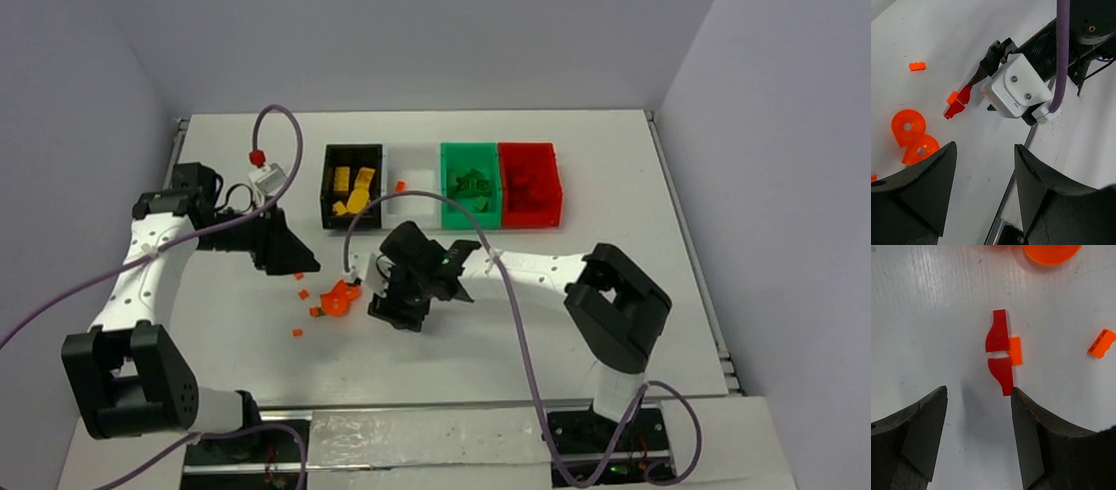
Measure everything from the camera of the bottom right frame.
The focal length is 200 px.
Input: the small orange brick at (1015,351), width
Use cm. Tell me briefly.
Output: Side to side, the width of the small orange brick at (1015,351) is about 1 cm.
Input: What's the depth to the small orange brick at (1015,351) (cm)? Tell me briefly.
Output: The small orange brick at (1015,351) has a depth from the camera of 17 cm.
